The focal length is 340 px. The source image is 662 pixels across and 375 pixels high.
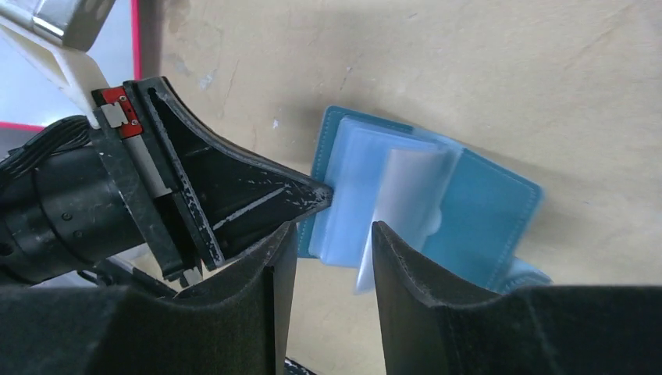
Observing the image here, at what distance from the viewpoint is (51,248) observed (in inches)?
5.85

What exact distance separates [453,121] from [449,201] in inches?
2.06

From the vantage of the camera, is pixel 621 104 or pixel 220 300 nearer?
pixel 220 300

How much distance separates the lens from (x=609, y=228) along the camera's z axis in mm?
189

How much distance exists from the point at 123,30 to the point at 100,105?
23.5 centimetres

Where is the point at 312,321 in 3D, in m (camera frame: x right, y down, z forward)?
(-0.023, 0.118, 0.312)

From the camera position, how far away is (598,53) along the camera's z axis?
0.175 m

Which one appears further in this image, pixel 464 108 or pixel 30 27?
pixel 464 108

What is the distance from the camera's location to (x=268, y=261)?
0.318ft

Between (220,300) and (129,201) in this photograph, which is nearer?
(220,300)

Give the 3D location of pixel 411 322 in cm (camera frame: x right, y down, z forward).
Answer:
(1.5, 2.6, 6.9)

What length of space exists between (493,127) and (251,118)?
19.2cm

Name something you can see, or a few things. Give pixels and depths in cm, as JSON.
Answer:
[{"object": "holder", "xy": [484, 211], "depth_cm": 21.6}]

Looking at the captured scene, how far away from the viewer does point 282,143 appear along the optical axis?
28.3 centimetres

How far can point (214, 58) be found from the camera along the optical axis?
29.9 cm

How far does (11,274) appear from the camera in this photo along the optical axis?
14.8 centimetres

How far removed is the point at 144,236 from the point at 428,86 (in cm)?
18.3

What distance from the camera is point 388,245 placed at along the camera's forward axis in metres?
0.110
